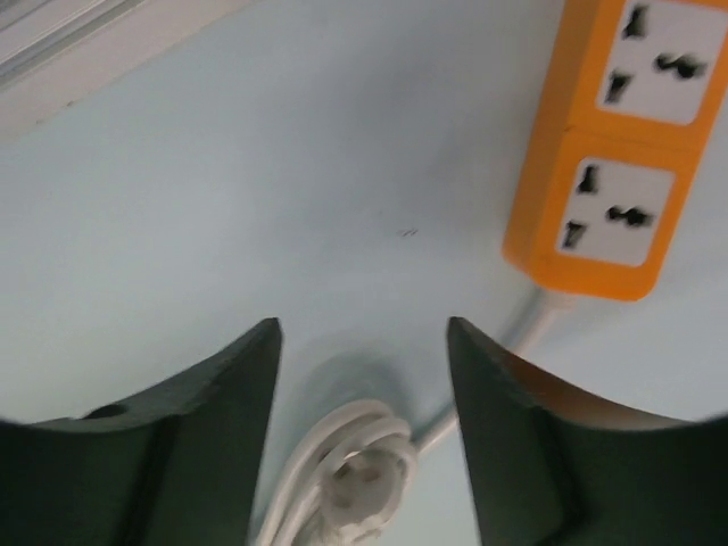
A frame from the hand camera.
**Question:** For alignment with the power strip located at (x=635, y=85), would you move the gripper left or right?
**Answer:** right

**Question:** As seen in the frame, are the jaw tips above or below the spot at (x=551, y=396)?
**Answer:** above

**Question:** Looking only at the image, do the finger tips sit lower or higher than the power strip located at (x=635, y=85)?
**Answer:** lower

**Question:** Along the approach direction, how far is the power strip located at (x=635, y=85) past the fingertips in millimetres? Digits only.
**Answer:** 60

